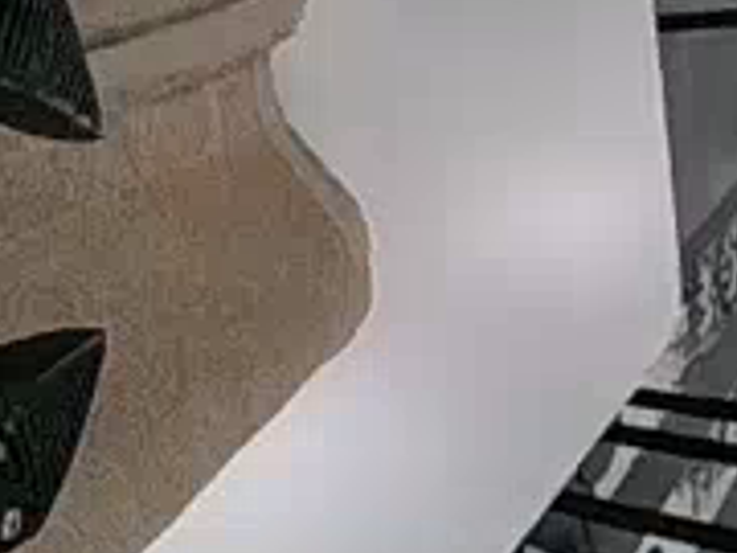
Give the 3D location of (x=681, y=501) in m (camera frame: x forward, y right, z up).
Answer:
(3.280, 1.162, -0.833)

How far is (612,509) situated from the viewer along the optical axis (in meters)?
2.196

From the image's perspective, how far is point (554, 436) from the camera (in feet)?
2.047

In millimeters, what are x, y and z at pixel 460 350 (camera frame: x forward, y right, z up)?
(526, 55, -43)

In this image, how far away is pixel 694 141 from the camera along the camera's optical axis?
3.125m

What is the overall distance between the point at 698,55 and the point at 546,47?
2.831 metres

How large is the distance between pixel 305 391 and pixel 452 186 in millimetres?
156

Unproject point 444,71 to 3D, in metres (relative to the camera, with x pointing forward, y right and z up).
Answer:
(0.494, 0.043, 0.115)

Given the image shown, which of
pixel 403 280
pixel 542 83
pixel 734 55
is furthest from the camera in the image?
pixel 734 55

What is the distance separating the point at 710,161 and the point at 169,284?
3281mm

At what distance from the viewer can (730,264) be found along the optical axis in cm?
356.6

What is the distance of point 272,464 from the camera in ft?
1.358

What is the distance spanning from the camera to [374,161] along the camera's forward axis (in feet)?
1.487

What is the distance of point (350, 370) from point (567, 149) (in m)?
0.259

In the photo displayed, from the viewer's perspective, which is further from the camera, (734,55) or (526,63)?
(734,55)

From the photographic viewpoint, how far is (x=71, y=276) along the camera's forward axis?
29.3cm

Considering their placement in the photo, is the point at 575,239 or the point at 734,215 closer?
the point at 575,239

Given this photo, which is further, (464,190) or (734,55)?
(734,55)

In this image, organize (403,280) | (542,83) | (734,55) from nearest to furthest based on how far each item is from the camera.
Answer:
(403,280) < (542,83) < (734,55)

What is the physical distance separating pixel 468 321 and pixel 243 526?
19.2cm

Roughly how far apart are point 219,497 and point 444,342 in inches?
6.79

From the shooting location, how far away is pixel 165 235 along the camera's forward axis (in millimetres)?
318

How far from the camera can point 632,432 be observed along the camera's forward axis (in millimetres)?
2431
